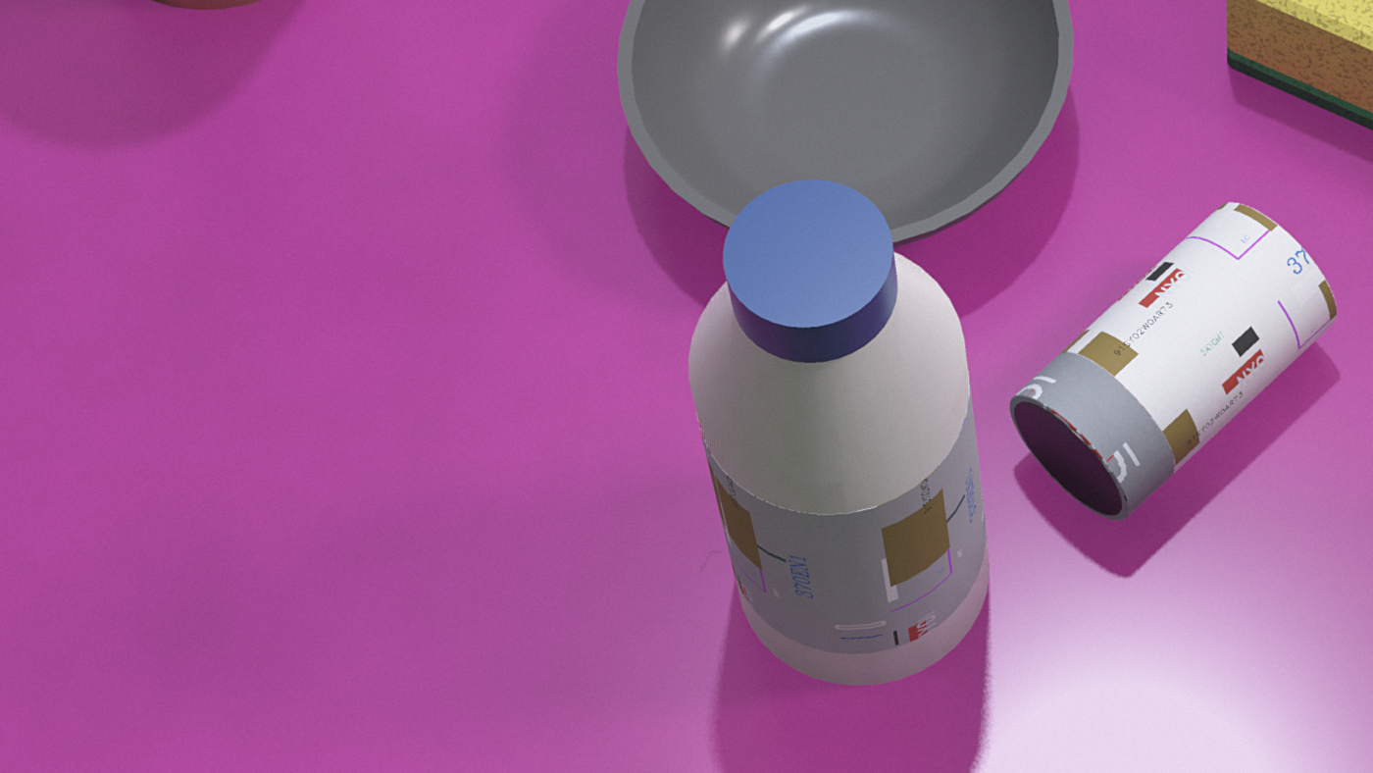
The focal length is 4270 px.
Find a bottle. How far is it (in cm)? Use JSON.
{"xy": [840, 439], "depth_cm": 76.8}
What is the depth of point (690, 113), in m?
0.91
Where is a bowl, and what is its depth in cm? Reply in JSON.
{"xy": [845, 99], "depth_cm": 91.2}
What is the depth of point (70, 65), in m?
0.94
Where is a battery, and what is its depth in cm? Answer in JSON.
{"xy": [1173, 360], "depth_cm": 84.2}
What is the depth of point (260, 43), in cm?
94.1
